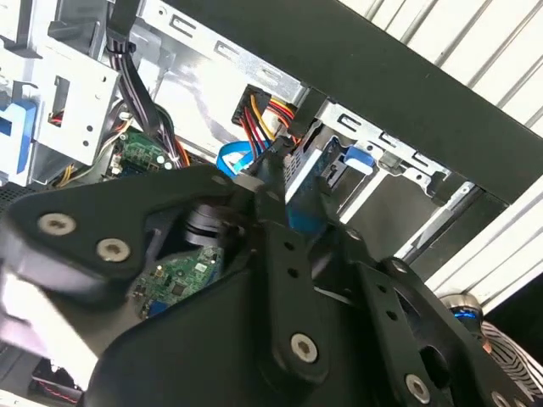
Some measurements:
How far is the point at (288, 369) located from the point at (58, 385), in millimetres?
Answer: 379 mm.
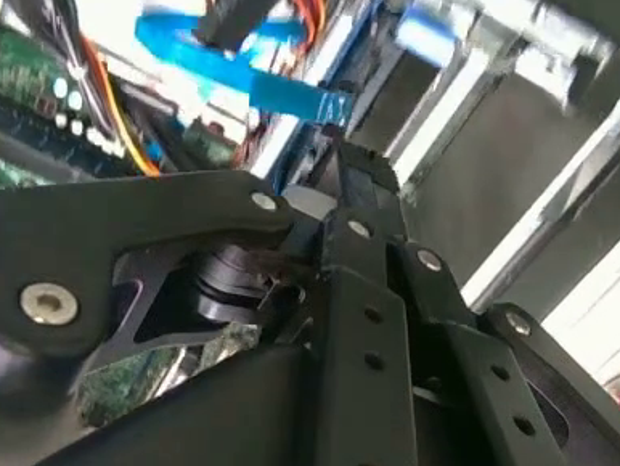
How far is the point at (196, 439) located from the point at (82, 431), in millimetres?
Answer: 14 mm.
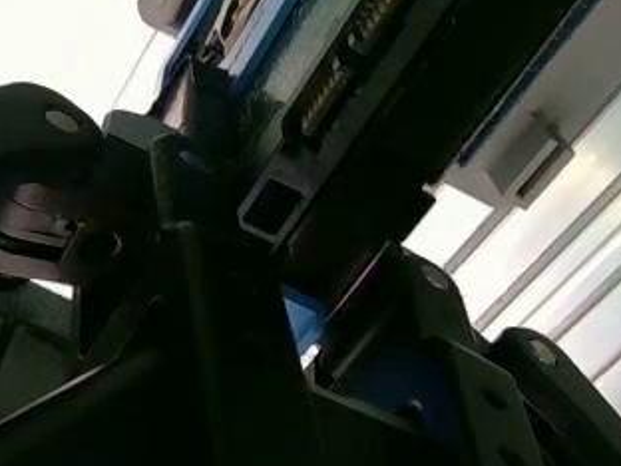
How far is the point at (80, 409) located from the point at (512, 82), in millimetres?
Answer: 70 mm.
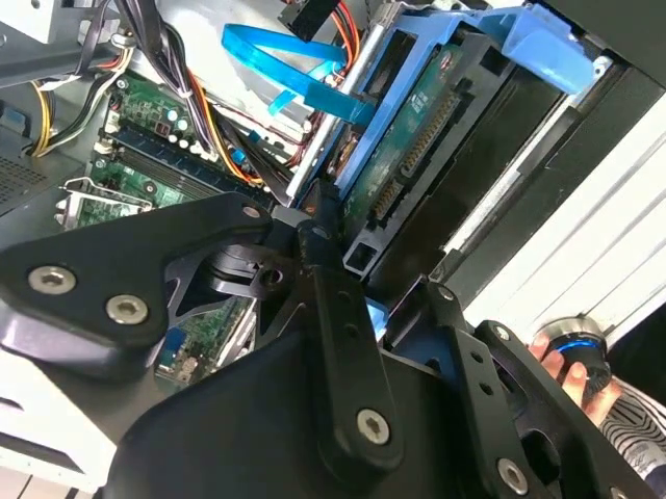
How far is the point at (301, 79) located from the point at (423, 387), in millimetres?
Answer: 137 mm.
